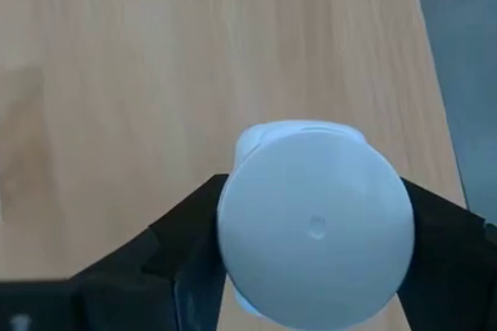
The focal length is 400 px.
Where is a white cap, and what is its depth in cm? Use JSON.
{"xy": [317, 210], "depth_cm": 7.7}
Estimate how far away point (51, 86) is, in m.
0.184
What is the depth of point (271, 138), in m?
0.083
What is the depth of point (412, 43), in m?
0.211
